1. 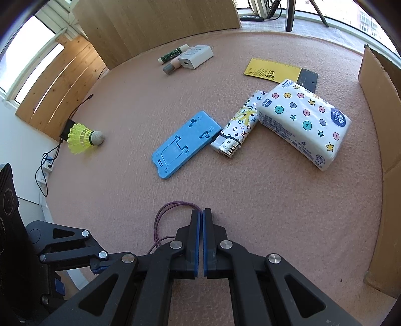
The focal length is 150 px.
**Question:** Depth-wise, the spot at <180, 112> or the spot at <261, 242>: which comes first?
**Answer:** The spot at <261, 242>

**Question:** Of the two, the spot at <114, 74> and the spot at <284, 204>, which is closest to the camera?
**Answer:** The spot at <284, 204>

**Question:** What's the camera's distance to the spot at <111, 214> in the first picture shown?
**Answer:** 170 mm

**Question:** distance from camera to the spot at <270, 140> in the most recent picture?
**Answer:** 127 mm

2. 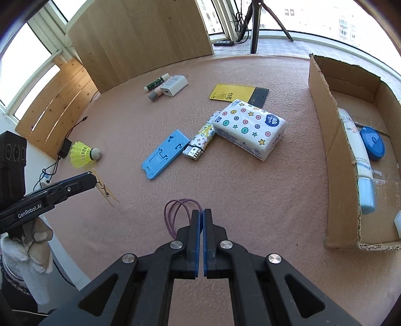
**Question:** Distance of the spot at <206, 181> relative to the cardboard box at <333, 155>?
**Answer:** 146 mm

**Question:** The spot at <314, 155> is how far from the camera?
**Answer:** 146 mm

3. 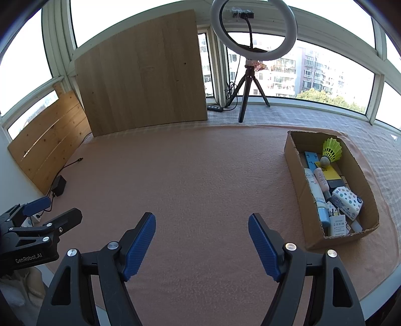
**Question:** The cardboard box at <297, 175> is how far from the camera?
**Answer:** 269 mm

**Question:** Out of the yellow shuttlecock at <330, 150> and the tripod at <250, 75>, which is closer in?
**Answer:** The yellow shuttlecock

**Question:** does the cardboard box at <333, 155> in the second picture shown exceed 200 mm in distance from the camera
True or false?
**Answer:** False

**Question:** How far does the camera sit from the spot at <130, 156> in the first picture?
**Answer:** 189 mm

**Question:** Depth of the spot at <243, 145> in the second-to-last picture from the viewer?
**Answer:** 169 mm

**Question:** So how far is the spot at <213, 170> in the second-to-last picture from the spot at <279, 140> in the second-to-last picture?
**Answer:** 90 mm

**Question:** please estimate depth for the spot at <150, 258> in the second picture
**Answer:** 71 mm

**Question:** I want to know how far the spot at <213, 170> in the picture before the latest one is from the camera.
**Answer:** 183 mm

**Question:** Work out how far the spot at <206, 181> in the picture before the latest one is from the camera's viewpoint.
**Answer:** 180 mm

